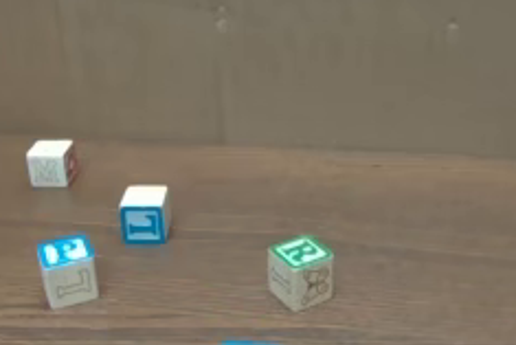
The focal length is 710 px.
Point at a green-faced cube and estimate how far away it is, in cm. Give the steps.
Location: (297, 258)
Edges: (300, 236), (300, 308)
Apparent span = 308 - 236 = 72 px
True span ≈ 4.3 cm
Distance from the camera = focal length × true span / apparent span = 710 × 4.3 / 72 = 42.4 cm
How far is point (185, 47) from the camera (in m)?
0.624
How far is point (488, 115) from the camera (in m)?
0.594
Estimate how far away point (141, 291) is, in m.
0.446
